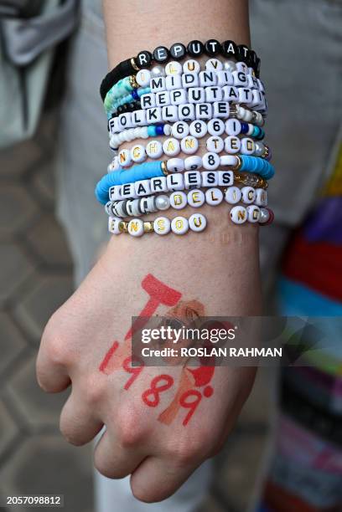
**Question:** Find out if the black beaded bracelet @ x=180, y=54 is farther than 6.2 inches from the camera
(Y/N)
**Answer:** Y.

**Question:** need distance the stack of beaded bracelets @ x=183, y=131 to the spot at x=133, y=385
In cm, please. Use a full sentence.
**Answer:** The straight-line distance between the stack of beaded bracelets @ x=183, y=131 and the spot at x=133, y=385 is 10 centimeters.

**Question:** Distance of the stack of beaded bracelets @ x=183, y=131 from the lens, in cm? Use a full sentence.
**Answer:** The stack of beaded bracelets @ x=183, y=131 has a depth from the camera of 32 centimeters.

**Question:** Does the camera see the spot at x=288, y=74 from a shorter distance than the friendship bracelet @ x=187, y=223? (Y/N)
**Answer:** N.

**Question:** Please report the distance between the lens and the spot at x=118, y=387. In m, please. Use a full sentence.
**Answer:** The distance between the lens and the spot at x=118, y=387 is 0.32 meters.

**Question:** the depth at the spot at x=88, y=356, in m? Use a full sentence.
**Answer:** The range from the camera to the spot at x=88, y=356 is 0.32 meters.

